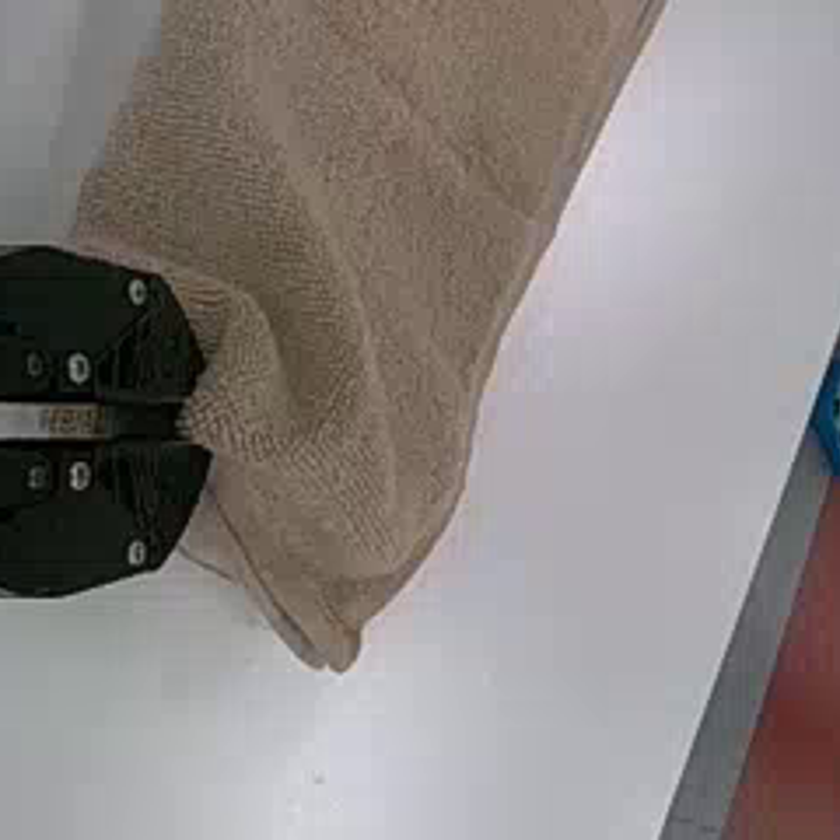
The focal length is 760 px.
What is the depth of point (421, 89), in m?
0.28
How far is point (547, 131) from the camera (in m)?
0.32
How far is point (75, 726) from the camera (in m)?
0.22
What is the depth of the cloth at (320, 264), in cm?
27.0
